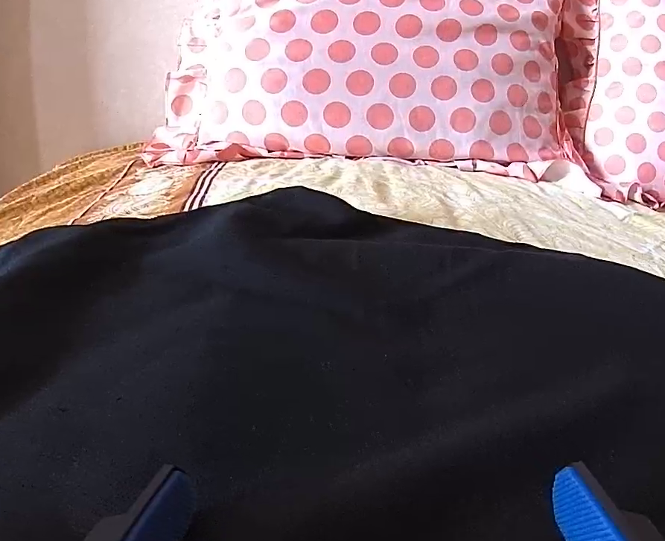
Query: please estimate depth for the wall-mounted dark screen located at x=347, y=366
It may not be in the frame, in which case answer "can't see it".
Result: can't see it
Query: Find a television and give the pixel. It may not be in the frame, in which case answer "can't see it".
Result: can't see it
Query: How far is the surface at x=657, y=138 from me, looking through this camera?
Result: About 46.0 centimeters.
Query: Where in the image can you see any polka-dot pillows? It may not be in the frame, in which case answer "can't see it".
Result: x=392, y=16
